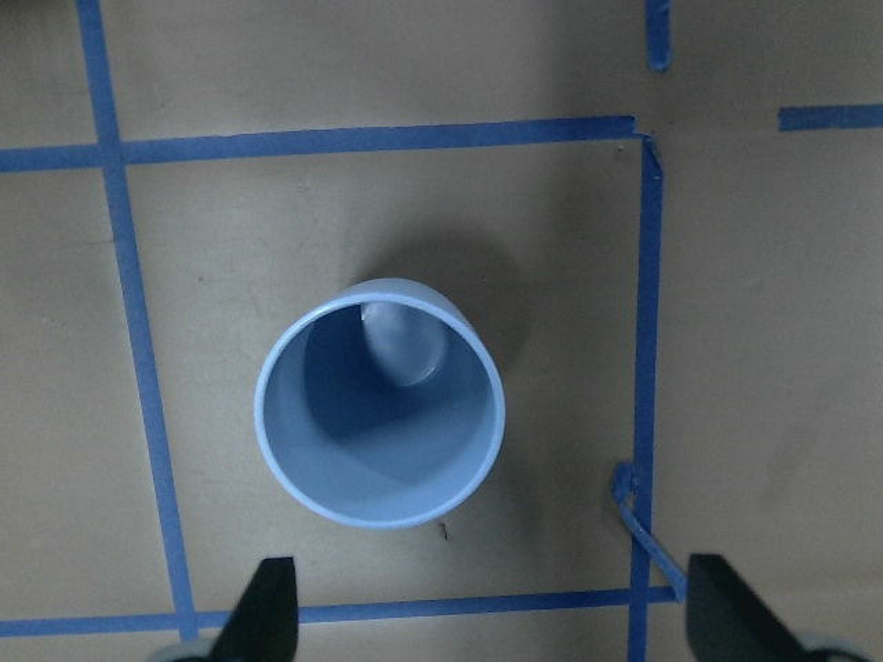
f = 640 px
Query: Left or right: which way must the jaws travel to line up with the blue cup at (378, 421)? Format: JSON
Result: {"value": "left"}
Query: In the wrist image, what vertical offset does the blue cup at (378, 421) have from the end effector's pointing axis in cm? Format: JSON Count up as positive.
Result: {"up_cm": 0.7}
